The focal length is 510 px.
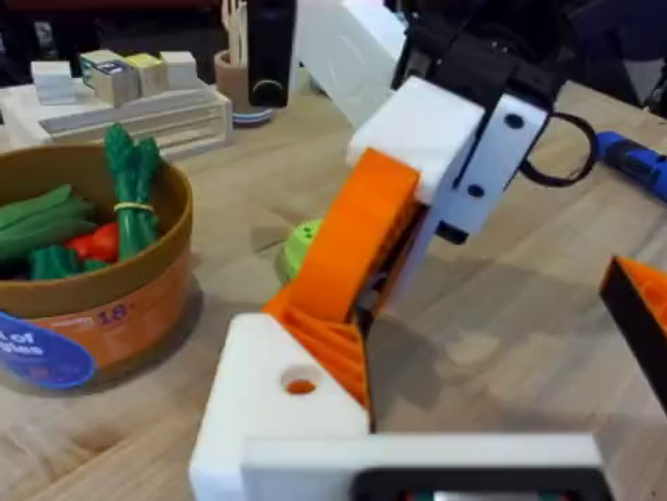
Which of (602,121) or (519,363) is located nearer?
(519,363)

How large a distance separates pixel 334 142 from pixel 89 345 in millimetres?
390

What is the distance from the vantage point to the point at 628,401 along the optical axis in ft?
1.144

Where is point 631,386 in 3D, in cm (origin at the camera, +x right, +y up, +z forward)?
(22.1, -10.0, 36.0)

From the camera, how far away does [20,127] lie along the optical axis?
1.540 feet

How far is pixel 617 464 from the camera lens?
309 millimetres

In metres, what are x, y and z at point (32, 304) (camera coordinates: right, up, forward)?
(-0.144, -0.026, 0.252)

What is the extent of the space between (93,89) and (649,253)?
573mm

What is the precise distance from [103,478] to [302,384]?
0.713ft

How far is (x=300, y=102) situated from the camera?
0.681 m

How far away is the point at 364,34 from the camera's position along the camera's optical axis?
23.7 cm

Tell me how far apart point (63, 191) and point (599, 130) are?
711 mm

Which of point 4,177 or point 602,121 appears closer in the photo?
point 4,177

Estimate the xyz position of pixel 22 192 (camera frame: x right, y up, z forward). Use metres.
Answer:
(-0.198, 0.037, 0.338)

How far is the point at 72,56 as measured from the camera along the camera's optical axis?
1372 mm

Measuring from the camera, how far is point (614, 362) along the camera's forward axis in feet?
1.237

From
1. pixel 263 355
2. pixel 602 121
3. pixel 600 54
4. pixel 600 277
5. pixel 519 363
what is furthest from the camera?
pixel 602 121

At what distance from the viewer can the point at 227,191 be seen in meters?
0.499

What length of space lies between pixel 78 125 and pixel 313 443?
1.553 feet

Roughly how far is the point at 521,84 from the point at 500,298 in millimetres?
263

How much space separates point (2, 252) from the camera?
0.975ft

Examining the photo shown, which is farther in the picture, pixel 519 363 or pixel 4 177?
pixel 519 363

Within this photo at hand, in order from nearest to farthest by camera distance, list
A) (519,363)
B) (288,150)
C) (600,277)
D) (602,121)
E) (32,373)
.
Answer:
(32,373) → (519,363) → (600,277) → (288,150) → (602,121)
